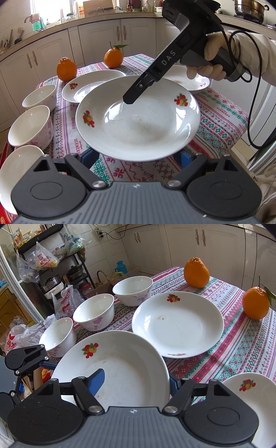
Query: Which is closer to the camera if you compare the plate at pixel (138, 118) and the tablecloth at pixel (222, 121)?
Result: the plate
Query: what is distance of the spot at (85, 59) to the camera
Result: 39.9 inches
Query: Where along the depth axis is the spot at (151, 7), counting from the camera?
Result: 42.7 inches
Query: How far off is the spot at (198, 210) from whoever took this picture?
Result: 1.5 inches
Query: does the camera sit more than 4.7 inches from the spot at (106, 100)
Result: yes
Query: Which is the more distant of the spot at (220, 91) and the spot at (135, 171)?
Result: the spot at (220, 91)
